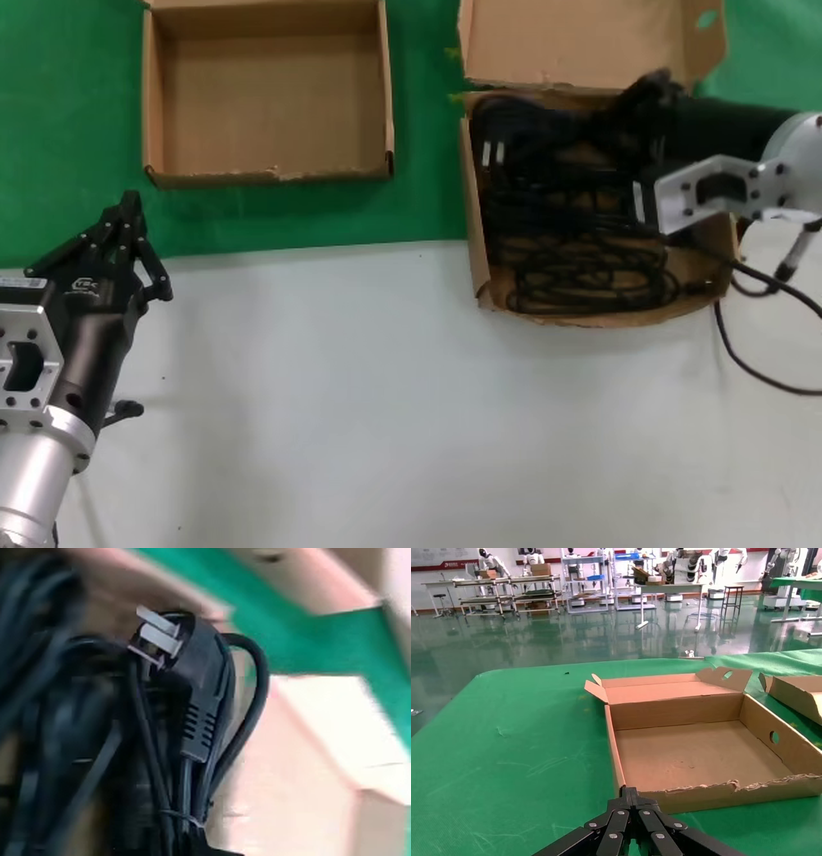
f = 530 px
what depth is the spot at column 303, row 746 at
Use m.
0.34 meters
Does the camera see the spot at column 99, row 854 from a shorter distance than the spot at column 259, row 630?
yes
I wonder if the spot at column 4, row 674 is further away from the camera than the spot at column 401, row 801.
no
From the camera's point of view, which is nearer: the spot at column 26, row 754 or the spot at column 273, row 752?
the spot at column 26, row 754
